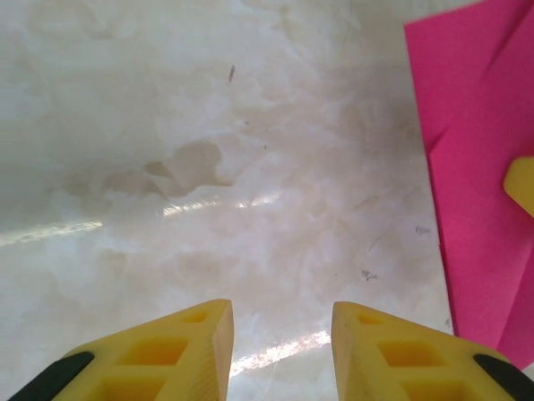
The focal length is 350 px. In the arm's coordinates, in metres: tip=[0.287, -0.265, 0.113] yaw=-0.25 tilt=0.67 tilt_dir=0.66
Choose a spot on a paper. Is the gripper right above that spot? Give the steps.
Paper: pixel (493, 60)
Where the gripper would land: (197, 263)
Gap right in the image ≈ 0.088 m
Gap up in the image ≈ 0.087 m
Image right, in the arm's axes = (cos(yaw), sin(yaw)) = (cos(-0.25), sin(-0.25)) = (0.969, -0.247)
Image up, in the arm's axes = (-sin(yaw), cos(yaw)) = (0.247, 0.969)
Move = gap right × image right + gap up × image up = 0.088 × (0.969, -0.247) + 0.087 × (0.247, 0.969) = (0.107, 0.063) m
Goal = tip + move = (0.287, -0.265) + (0.107, 0.063) = (0.394, -0.202) m
Length of the move = √(0.107² + 0.063²) = 0.124 m
Lined up (within 0.02 m)? 0.124 ≥ 0.02, so no
